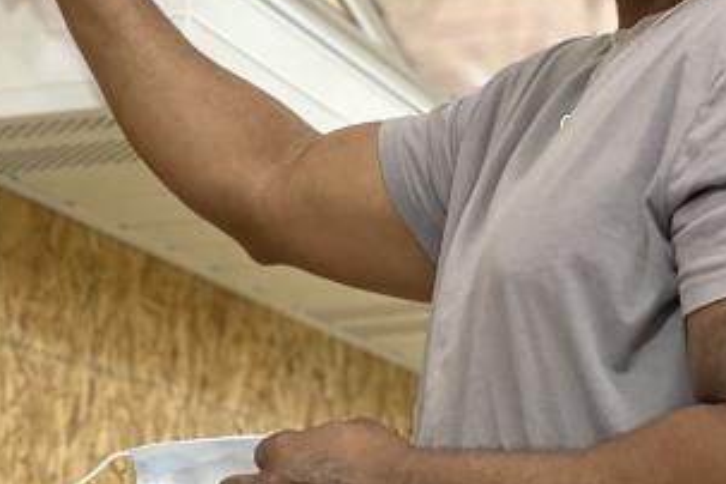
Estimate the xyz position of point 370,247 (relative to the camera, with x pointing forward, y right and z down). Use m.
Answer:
(2.30, 0.01, 0.01)

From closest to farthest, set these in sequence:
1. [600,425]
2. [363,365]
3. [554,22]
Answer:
[600,425] → [363,365] → [554,22]

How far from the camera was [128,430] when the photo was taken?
12.7ft

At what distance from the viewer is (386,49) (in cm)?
421

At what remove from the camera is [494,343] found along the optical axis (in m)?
1.77

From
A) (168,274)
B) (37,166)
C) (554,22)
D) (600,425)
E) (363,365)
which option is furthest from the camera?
(554,22)

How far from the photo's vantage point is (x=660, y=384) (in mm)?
1701

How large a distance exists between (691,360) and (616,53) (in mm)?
373

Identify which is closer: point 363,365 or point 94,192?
point 94,192

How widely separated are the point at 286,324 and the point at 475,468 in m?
2.93

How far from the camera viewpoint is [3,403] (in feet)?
11.5

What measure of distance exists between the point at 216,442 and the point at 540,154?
467mm

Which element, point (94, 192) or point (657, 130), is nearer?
point (657, 130)

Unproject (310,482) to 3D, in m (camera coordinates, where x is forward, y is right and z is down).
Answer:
(1.78, -0.05, 0.21)

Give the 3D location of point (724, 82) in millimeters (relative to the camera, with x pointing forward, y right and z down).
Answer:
(1681, 288, -127)

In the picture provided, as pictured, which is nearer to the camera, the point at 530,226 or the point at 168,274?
the point at 530,226

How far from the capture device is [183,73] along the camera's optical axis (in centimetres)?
252

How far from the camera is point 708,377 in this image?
5.25 feet

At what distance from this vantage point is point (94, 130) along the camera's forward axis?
3236 millimetres

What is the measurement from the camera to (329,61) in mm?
3638

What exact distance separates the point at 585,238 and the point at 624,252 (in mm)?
34

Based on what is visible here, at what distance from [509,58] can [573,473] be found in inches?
411

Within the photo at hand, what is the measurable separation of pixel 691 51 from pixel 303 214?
0.70 meters
